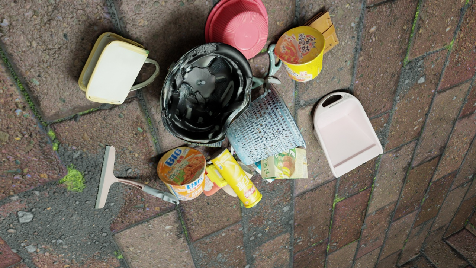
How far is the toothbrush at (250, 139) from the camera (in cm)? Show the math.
Edge pixels: (228, 139), (268, 139)
Actual size across the line of sight ≈ 14.0 cm
Size in pixels = 268 − 228 = 40 px
Focal length ≈ 340 px
Distance from the camera = focal length × actual size ÷ size in pixels = 340 × 14.0 ÷ 40 = 119.0 cm
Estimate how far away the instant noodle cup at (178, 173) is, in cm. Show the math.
Edge pixels: (181, 146), (181, 200)
Actual size across the line of sight ≈ 17.1 cm
Size in pixels = 200 − 146 = 54 px
Distance from the camera = focal length × actual size ÷ size in pixels = 340 × 17.1 ÷ 54 = 107.7 cm
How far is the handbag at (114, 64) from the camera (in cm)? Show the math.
Edge pixels: (132, 40), (102, 103)
Actual size across the line of sight ≈ 17.4 cm
Size in pixels = √((132 − 102)² + (103 − 40)²) = 70 px
Distance from the camera = focal length × actual size ÷ size in pixels = 340 × 17.4 ÷ 70 = 84.5 cm
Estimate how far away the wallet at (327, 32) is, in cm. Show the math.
Edge pixels: (314, 15), (335, 45)
Actual size across the line of sight ≈ 11.3 cm
Size in pixels = √((335 − 314)² + (45 − 15)²) = 37 px
Distance from the camera = focal length × actual size ÷ size in pixels = 340 × 11.3 ÷ 37 = 103.8 cm
